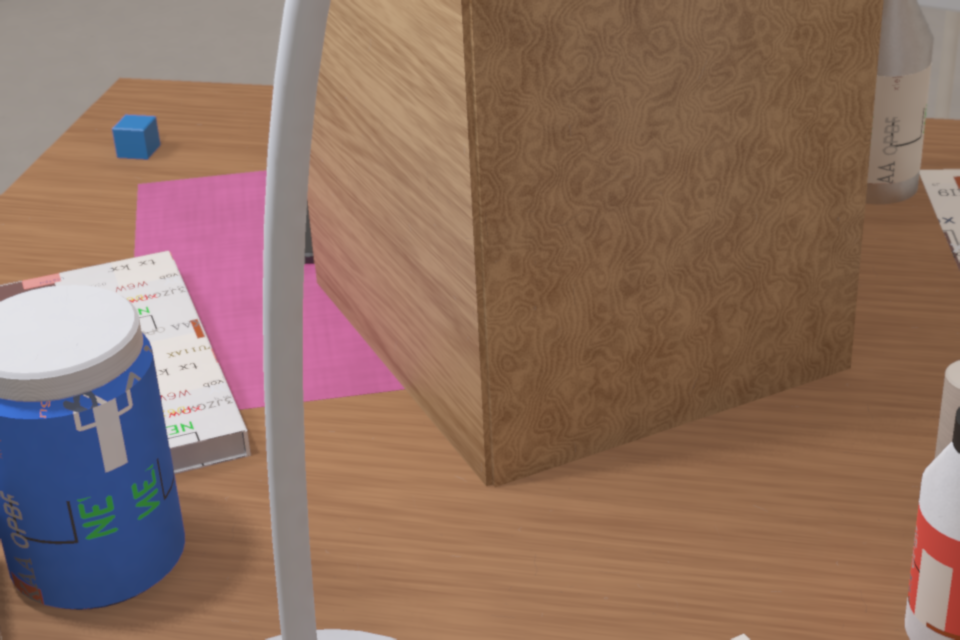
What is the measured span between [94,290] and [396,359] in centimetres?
20.7

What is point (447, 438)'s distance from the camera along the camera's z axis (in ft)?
2.828

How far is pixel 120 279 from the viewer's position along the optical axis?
990 mm

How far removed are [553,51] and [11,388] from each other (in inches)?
10.85

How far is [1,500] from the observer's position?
733 mm

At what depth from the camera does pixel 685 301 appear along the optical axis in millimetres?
825

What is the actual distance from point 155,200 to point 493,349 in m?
0.414

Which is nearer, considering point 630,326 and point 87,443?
point 87,443

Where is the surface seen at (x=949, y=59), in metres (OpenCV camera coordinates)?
(0.906, -0.503, 3.157)

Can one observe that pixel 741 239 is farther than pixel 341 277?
No

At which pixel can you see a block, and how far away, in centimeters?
(136, 137), 116.3 centimeters

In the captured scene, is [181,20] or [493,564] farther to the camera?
[181,20]

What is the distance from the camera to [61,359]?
0.699 m

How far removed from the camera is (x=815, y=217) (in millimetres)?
839

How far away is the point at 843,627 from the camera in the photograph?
72.8 cm

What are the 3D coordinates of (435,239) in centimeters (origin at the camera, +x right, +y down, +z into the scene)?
(-2.2, -3.9, 79.8)

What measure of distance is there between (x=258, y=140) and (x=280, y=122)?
2.223ft

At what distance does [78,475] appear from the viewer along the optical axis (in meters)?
0.714
